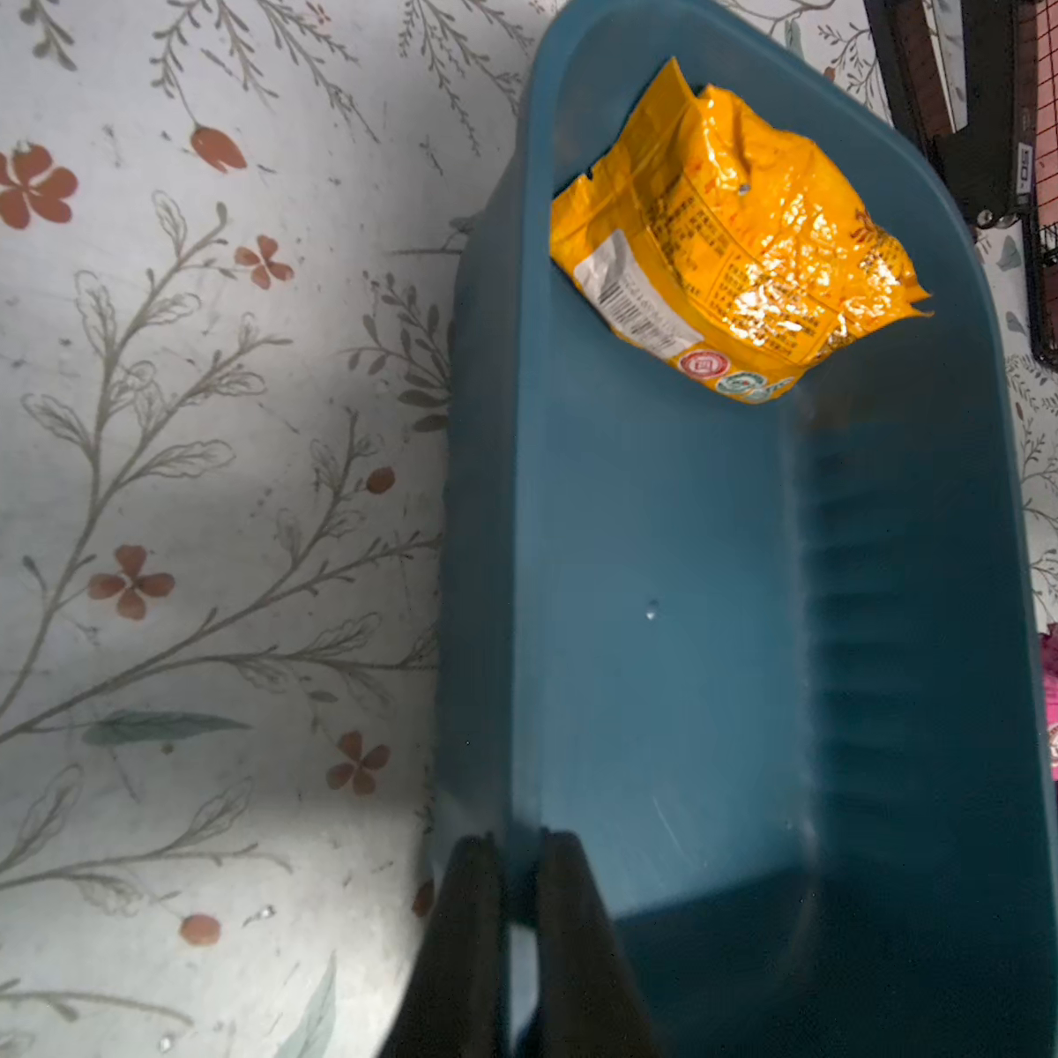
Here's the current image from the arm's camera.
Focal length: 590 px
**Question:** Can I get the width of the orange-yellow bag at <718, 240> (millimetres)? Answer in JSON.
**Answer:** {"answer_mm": 85}

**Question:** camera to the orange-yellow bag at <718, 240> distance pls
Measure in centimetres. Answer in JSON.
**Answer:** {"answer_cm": 15.2}

